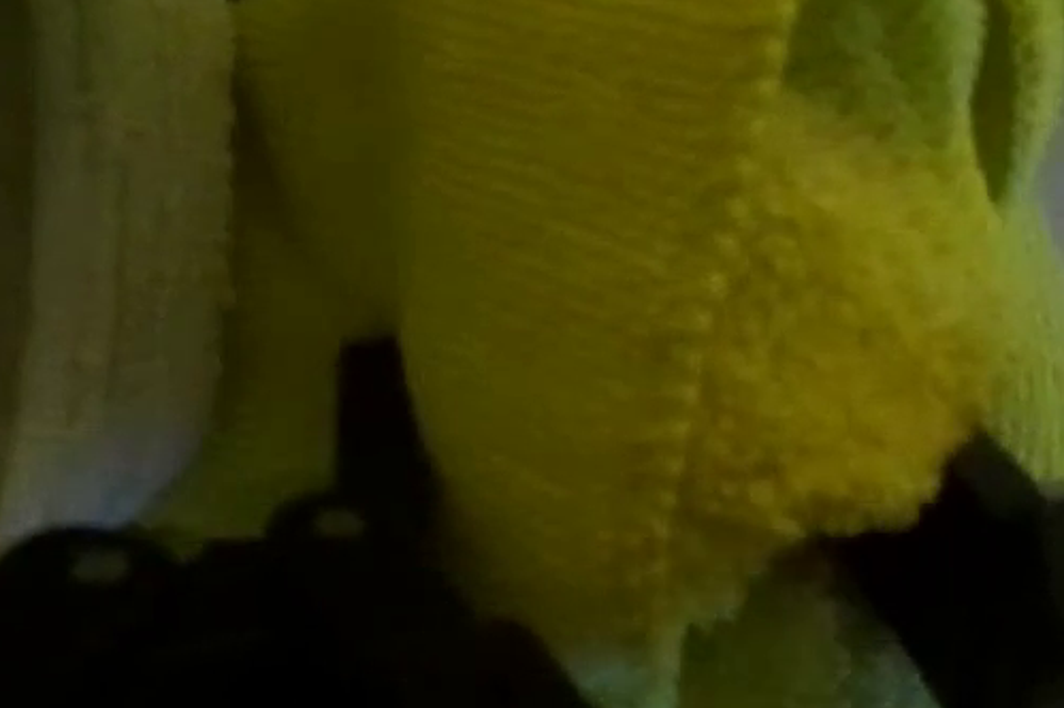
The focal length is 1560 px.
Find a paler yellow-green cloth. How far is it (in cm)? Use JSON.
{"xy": [666, 35], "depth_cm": 13.3}
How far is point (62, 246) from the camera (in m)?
0.162
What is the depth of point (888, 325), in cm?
13.7
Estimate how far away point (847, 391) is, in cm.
13.6
